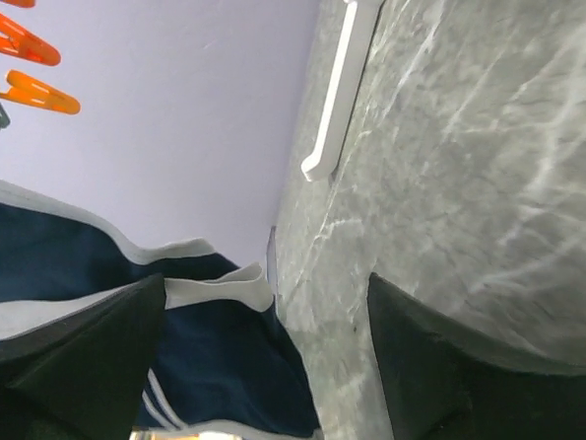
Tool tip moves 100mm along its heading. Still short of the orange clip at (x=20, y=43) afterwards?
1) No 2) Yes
2
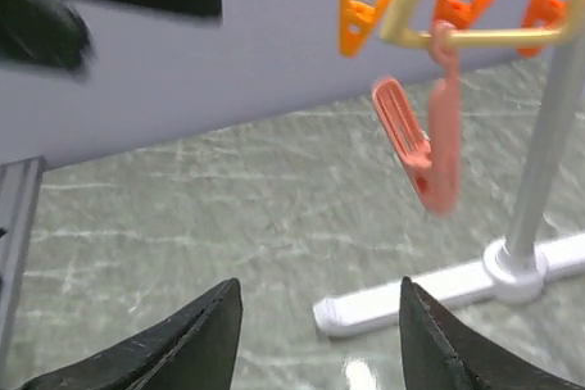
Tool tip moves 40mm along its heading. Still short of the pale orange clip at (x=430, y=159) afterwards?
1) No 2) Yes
2
